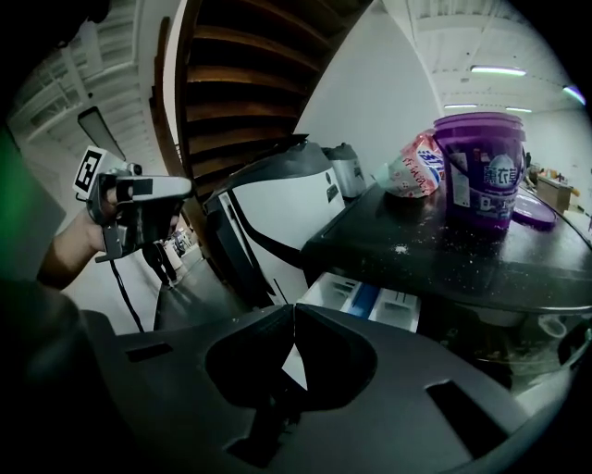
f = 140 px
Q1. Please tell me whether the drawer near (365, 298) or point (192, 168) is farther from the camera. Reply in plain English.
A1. Point (192, 168) is farther.

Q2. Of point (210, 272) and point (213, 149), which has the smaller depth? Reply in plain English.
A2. Point (213, 149) is closest.

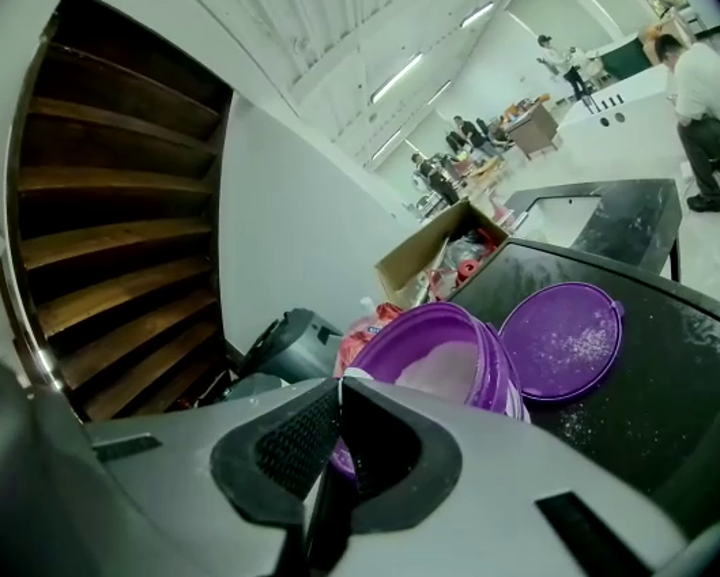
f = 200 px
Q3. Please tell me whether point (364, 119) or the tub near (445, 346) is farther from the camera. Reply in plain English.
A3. Point (364, 119) is farther.

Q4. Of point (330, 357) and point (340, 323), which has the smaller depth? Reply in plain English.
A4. Point (330, 357) is closest.

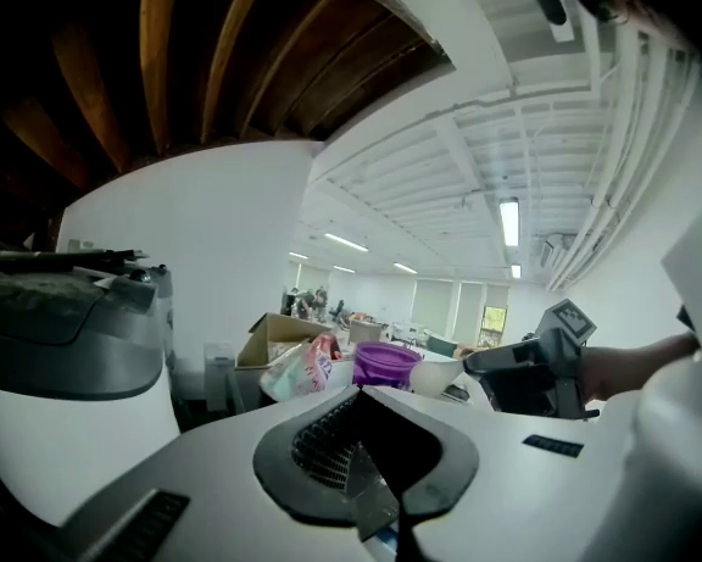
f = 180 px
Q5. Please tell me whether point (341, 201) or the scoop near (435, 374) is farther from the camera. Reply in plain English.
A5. Point (341, 201) is farther.

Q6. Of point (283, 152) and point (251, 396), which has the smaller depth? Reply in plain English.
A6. Point (251, 396) is closest.

